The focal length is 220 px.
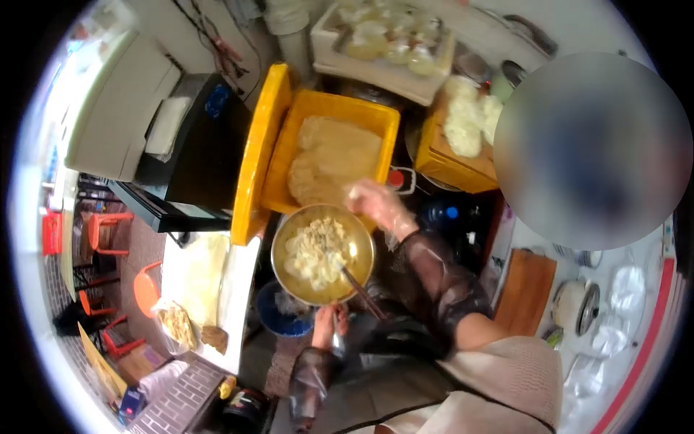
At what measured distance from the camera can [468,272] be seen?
396 millimetres

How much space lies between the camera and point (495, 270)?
2.052 ft

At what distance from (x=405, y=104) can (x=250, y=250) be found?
2.968ft

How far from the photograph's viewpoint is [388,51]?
46.2cm

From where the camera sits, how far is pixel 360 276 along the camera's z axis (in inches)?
21.78

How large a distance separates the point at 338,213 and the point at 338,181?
0.743 feet

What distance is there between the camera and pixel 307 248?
1.777ft

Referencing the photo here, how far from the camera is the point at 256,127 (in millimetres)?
419

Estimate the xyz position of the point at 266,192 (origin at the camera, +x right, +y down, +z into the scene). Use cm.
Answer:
(-28.3, -9.7, 67.9)

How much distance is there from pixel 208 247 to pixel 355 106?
758 mm

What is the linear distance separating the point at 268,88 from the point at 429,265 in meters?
0.508

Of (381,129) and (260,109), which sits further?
(381,129)

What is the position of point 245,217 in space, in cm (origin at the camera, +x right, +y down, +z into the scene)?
(-23.8, -1.0, 44.9)

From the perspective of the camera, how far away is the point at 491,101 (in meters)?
0.591

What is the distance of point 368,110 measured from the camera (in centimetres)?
68.9

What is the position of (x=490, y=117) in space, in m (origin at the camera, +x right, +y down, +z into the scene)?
(0.480, -0.368, 0.607)

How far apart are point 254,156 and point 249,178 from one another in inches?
1.85

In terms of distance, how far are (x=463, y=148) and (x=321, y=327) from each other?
0.625m

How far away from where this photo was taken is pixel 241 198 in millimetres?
437
